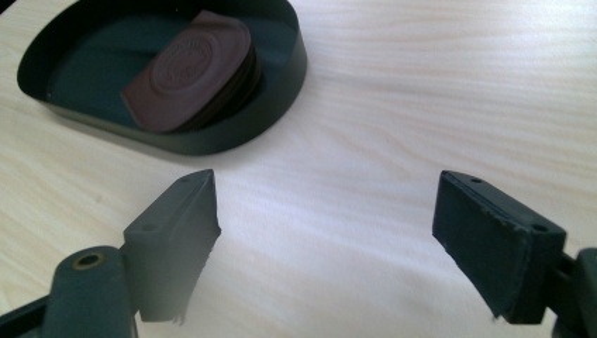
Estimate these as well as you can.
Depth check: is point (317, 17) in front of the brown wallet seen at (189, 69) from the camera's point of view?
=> No.
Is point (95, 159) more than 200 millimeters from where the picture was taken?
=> Yes.
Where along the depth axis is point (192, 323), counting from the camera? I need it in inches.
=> 6.7 inches.
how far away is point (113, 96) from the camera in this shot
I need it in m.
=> 0.282 meters.
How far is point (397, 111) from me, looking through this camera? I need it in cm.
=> 20.1 centimeters.
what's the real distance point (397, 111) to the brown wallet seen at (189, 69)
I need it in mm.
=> 150 millimeters.
